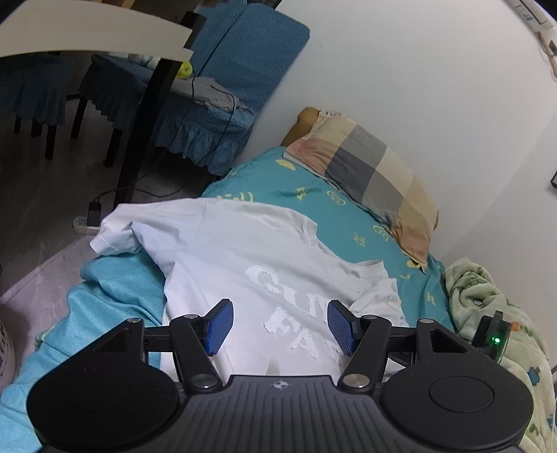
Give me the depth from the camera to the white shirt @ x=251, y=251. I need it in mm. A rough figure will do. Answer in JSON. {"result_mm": 367}
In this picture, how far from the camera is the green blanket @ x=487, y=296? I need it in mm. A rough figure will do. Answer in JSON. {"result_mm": 680}
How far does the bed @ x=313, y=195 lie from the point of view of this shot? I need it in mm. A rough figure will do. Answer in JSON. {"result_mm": 716}
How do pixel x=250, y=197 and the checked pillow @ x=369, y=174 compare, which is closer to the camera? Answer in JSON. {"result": "pixel x=250, y=197"}
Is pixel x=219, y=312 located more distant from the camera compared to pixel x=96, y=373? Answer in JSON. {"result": true}
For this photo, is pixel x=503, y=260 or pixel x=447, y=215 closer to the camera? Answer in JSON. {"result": "pixel x=503, y=260"}
